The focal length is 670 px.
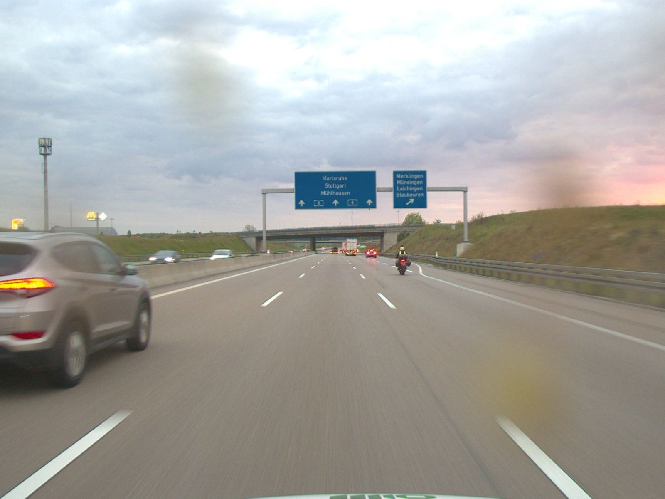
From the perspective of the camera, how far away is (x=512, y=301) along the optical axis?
20.1 metres

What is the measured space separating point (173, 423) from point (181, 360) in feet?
11.4

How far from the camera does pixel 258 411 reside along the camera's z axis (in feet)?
20.7

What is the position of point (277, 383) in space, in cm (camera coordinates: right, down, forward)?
(-63, 145, 766)

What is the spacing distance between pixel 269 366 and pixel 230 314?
6.86 m

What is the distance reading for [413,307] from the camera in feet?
58.2

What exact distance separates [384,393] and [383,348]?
10.3 feet

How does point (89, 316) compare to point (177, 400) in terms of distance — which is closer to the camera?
point (177, 400)

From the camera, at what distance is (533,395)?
712 centimetres

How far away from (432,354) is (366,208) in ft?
214

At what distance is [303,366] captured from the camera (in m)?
8.79

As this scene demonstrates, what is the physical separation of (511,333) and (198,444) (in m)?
8.41

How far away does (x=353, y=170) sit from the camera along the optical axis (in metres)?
74.4

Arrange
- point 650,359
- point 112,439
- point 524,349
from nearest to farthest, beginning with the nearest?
1. point 112,439
2. point 650,359
3. point 524,349

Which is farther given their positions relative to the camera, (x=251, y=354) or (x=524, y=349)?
(x=524, y=349)

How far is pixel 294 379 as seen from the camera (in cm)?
788

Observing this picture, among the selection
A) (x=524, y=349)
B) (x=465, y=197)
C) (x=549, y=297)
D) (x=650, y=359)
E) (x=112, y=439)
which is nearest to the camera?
(x=112, y=439)

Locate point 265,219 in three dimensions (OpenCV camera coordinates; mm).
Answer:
(-7467, -3168, 74919)

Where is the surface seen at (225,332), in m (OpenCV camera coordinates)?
(-1.95, 1.45, 12.29)

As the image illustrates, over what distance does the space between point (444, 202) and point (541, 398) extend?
68.4m

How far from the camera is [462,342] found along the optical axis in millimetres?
11140

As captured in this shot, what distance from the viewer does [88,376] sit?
25.3 feet

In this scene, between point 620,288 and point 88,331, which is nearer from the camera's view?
point 88,331
